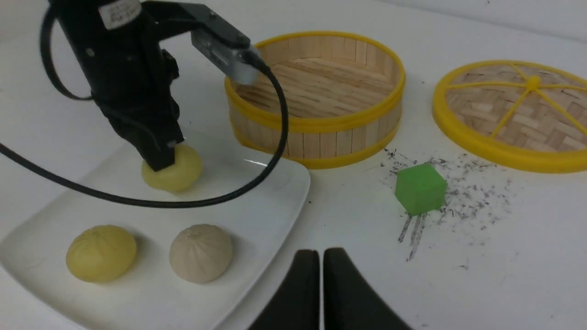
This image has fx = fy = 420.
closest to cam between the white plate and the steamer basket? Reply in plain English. That's the white plate.
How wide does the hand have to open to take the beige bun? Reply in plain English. Just about 2.2 inches.
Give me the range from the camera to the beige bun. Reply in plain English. About 13.7 inches.
